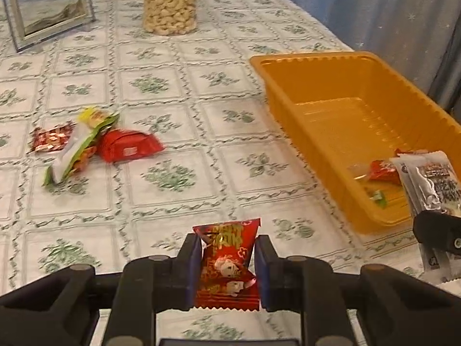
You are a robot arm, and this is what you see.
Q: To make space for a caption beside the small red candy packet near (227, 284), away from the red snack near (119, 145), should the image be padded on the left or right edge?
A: right
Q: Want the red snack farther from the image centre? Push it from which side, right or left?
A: right
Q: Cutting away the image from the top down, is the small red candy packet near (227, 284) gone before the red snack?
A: no
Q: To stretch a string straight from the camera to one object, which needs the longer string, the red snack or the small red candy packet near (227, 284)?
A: the red snack
